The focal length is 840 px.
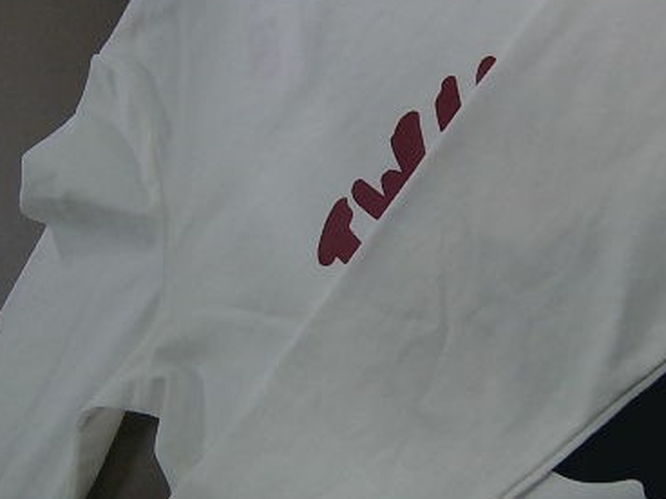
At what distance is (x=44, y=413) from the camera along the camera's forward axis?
0.509 m

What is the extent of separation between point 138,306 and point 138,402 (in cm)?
5.2

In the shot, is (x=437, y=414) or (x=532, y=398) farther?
(x=437, y=414)

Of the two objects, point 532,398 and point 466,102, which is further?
point 466,102

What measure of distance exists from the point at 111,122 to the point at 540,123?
267 mm

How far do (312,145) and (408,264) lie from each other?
0.082 metres

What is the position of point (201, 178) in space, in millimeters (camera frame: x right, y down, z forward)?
(-69, -38, 451)

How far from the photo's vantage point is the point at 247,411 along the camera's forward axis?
41.7 centimetres

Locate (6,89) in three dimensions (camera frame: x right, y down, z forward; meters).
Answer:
(-0.210, -0.103, 0.564)

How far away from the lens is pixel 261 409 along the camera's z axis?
0.411 m

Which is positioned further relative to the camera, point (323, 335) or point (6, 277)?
point (6, 277)

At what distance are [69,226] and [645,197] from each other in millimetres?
342

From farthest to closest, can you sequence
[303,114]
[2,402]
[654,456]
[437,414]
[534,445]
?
[2,402]
[303,114]
[437,414]
[534,445]
[654,456]

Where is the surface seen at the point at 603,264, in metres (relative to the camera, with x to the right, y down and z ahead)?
(0.105, 0.006, 0.318)

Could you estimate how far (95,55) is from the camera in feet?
1.691

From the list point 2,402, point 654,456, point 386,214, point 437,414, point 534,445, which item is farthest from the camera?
point 2,402

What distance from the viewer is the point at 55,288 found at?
51.5 cm

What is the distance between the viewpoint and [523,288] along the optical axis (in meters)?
0.337

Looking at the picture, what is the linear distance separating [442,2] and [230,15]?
0.129m

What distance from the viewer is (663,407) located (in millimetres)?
297

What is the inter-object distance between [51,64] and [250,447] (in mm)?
280

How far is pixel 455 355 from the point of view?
1.155ft

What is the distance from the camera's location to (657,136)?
311mm
